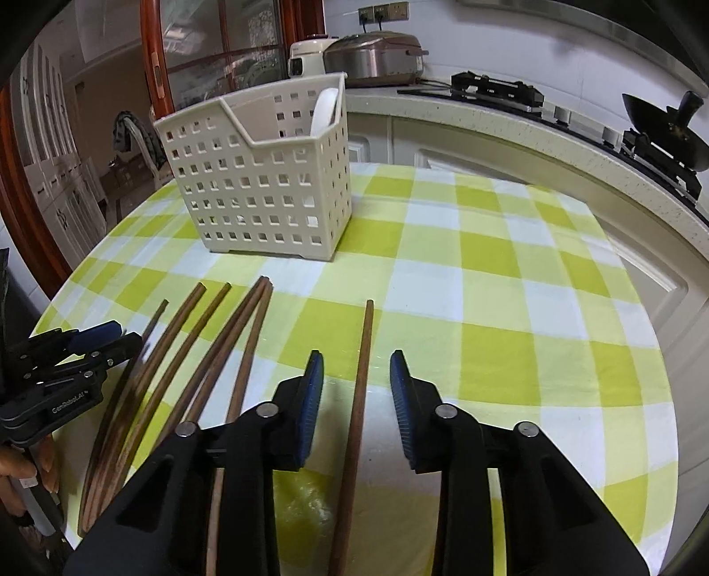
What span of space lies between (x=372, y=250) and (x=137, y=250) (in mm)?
321

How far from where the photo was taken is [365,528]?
97 mm

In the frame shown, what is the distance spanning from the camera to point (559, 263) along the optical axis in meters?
0.217

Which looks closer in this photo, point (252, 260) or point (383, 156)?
point (252, 260)

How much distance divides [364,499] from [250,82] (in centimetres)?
150.3

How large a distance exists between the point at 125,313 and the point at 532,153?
0.582 m

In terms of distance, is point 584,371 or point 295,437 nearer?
point 295,437

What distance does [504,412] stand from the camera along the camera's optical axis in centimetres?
13.3

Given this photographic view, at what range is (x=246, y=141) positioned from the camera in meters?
0.156

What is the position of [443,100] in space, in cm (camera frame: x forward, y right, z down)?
(40.4, 16.5, -36.3)

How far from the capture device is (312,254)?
0.748 feet

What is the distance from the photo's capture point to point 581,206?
0.301 metres

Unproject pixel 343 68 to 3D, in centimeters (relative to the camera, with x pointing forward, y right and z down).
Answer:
(63.4, -4.1, -69.2)

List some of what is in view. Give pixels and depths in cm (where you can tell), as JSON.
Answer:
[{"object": "white spoon", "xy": [326, 111], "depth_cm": 18.0}, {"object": "counter", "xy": [487, 119], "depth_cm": 33.4}, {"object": "black wok", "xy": [664, 133]}]

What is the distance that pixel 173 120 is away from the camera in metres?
0.147

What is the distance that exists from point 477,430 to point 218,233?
25.7cm

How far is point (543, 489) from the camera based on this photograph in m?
0.042
